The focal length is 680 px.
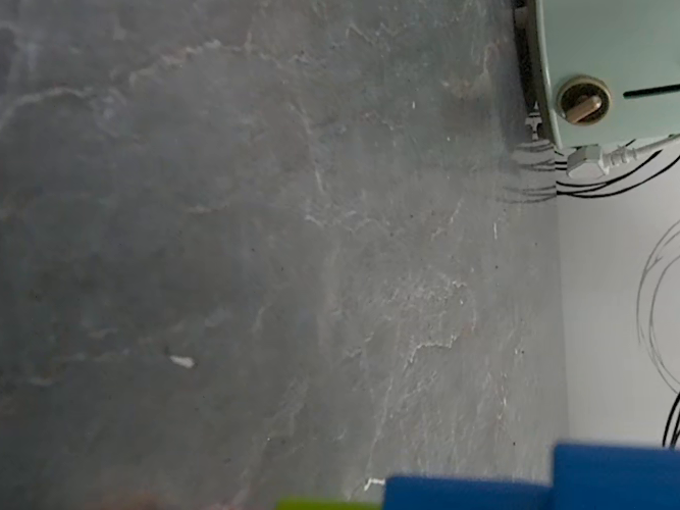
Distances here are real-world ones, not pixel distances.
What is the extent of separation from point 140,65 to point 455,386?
195mm

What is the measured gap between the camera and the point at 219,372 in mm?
131

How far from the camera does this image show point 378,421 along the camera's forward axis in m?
0.200

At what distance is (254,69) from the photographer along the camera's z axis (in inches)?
5.83

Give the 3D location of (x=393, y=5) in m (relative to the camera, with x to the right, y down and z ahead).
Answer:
(0.020, -0.079, 0.232)

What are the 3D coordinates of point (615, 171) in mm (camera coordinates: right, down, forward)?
(303, -85, 704)

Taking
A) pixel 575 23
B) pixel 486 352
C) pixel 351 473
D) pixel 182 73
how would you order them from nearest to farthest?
pixel 182 73 → pixel 351 473 → pixel 486 352 → pixel 575 23

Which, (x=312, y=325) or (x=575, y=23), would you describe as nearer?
(x=312, y=325)

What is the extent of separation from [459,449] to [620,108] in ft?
0.981

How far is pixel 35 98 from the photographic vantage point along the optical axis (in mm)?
99

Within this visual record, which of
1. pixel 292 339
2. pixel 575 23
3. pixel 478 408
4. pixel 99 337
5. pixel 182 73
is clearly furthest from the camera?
pixel 575 23

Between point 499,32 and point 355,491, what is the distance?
0.311m

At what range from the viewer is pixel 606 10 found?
1.450 feet

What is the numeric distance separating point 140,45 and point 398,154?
0.394ft

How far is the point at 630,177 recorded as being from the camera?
698 millimetres

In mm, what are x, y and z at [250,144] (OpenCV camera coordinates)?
(-16, -21, 145)

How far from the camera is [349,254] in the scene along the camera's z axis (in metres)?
0.187

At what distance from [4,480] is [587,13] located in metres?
0.451

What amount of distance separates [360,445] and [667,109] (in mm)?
386

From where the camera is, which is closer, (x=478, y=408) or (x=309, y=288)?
(x=309, y=288)

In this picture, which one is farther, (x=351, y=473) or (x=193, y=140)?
(x=351, y=473)

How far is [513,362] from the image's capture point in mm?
403

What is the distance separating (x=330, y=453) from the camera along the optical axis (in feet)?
0.556
